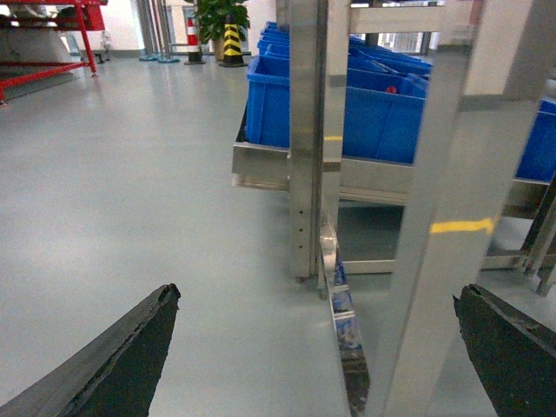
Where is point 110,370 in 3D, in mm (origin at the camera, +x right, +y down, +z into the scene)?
(-36, 32, 72)

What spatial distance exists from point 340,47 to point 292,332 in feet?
1.97

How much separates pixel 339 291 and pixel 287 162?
0.32 m

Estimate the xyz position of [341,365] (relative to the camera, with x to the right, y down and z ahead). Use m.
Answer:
(0.085, 0.220, 0.512)

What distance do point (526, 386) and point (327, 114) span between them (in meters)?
0.61

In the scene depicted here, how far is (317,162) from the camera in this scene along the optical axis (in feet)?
2.47

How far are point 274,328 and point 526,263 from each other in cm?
70.7

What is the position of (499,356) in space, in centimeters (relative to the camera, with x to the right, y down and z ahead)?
(5.2, 3.4, 8.3)

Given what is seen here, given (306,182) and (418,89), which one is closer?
(306,182)

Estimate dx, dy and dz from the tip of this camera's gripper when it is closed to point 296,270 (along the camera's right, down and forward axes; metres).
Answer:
(0.024, 0.119, 0.808)

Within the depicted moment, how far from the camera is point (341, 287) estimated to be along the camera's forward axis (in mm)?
652

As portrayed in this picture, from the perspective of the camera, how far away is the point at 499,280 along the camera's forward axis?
0.96m

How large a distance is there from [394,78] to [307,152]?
1.739ft

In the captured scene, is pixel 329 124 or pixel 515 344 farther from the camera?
pixel 329 124

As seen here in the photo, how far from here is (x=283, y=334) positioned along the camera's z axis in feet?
2.61

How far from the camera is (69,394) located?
0.06 metres

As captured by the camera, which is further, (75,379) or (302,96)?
(302,96)

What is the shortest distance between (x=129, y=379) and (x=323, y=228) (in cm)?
70.4

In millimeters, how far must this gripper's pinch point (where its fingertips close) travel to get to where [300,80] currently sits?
628

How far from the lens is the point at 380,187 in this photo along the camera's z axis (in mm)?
851

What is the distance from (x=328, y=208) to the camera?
74.4 centimetres

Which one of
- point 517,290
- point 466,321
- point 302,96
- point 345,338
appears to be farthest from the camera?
point 517,290

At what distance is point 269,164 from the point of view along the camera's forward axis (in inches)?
31.84

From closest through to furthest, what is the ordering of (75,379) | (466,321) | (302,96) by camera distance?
(75,379) < (466,321) < (302,96)

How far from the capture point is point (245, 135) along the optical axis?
85.4cm

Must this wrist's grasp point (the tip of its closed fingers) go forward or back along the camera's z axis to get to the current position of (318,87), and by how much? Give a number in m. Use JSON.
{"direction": "forward", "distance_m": 0.572}

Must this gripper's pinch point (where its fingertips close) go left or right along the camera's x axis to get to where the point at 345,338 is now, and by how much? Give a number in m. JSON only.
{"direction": "right", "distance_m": 0.087}
